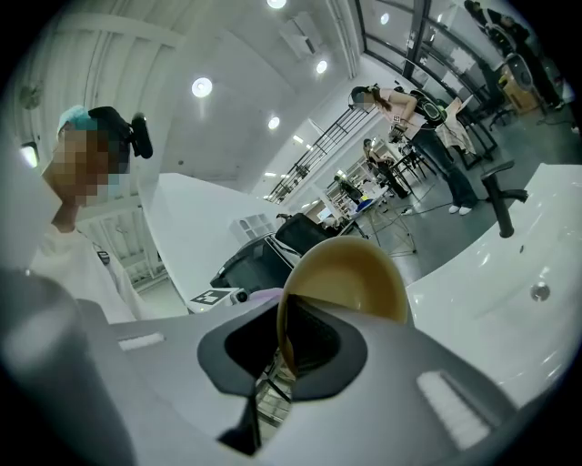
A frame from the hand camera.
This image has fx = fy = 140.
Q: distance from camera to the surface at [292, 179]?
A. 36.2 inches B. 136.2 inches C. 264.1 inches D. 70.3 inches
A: C
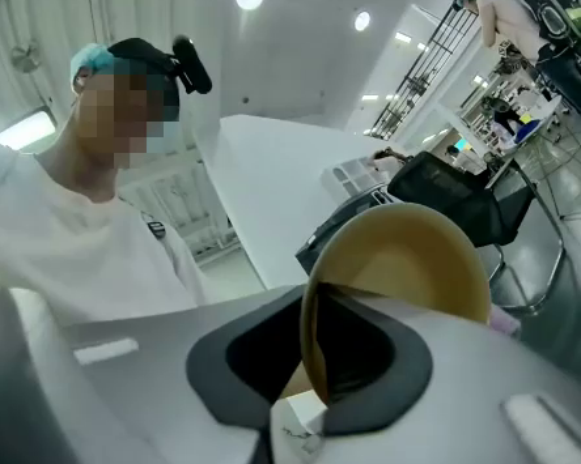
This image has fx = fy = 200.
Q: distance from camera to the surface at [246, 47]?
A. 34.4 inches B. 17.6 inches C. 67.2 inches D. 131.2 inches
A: D
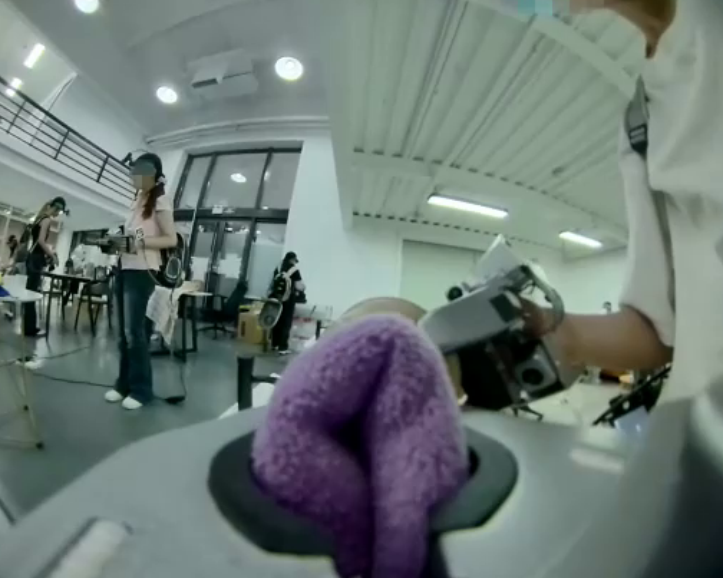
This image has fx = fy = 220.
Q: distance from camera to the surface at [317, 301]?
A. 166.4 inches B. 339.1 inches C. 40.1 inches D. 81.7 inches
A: A
